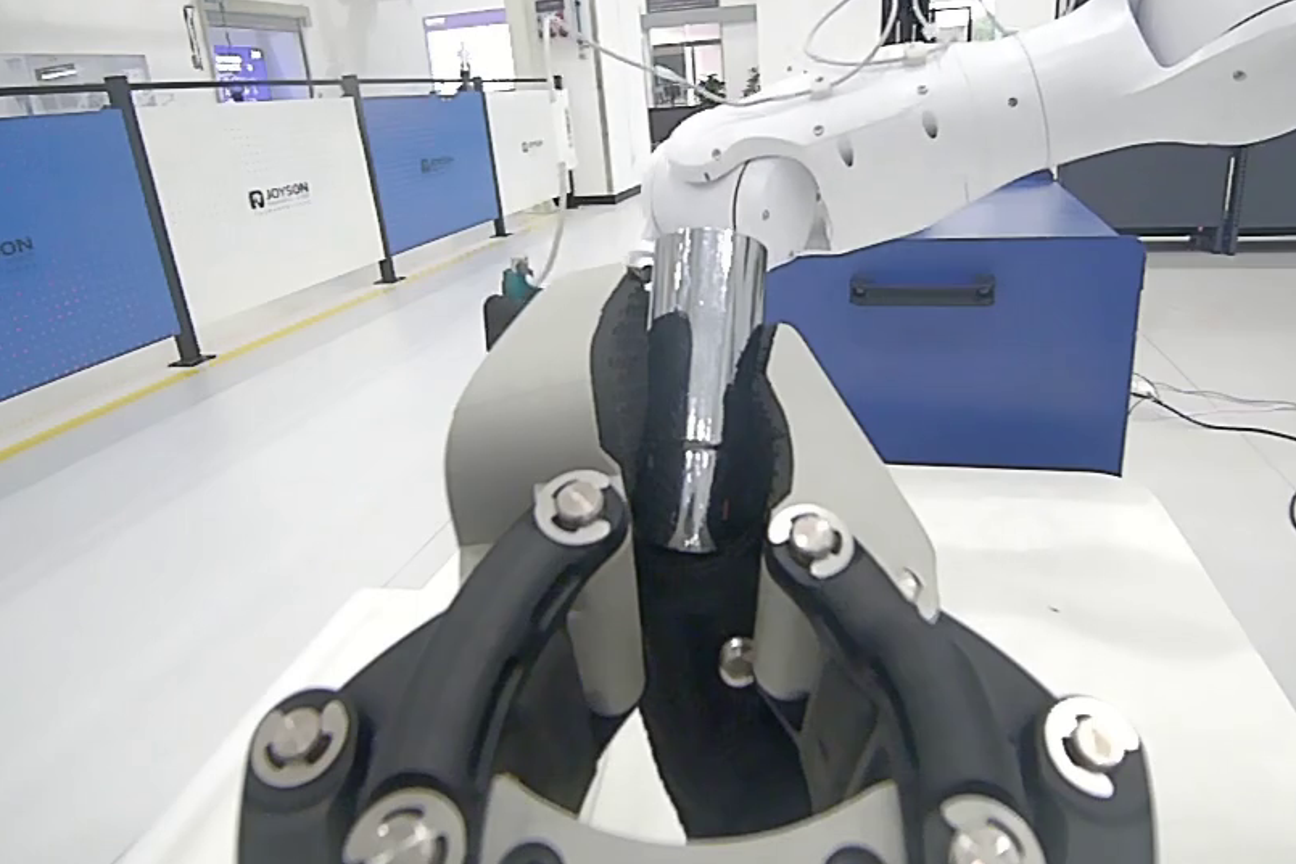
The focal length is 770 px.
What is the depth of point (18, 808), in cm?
111.9
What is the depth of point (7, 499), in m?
2.167
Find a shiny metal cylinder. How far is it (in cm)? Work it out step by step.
Location: (704, 272)
Opposite edges: (691, 553), (711, 228)
Apparent size = √((711 − 691)² + (553 − 228)²) = 326 px
True size ≈ 5.2 cm
Distance = focal length × true size ÷ apparent size = 770 × 5.2 ÷ 326 = 12.3 cm
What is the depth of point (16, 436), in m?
2.641
